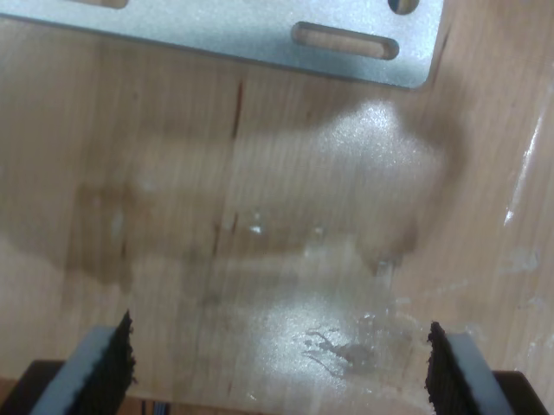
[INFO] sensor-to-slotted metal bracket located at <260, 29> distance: 152 millimeters
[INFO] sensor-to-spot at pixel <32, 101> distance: 155 millimeters
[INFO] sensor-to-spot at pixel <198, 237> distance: 168 millimeters
